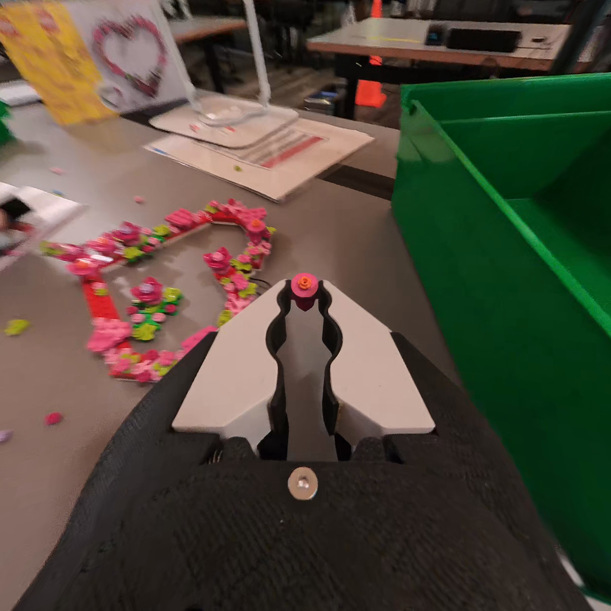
does the green bin at (x=516, y=251) exceed 4.9cm in distance from the camera Answer: yes
How far is the point at (x=205, y=184) from where the picture was taken? Answer: about 33cm
Camera-to-point at (x=23, y=337) range? Answer: about 20cm
